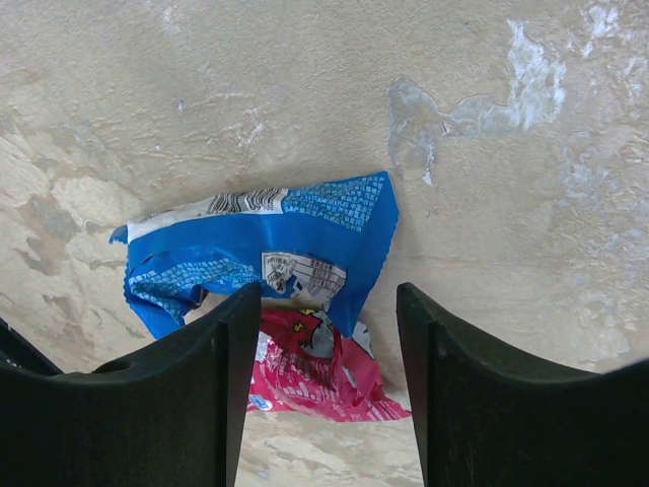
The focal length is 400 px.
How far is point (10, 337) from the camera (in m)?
0.232
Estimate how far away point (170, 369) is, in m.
0.071
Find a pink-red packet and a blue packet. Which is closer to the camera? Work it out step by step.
Pink-red packet: pixel (316, 372), depth ≈ 16.3 cm
Blue packet: pixel (311, 242), depth ≈ 13.3 cm
Compare the depths: 13.3 < 16.3
Closer: blue packet
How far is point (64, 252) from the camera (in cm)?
19.1
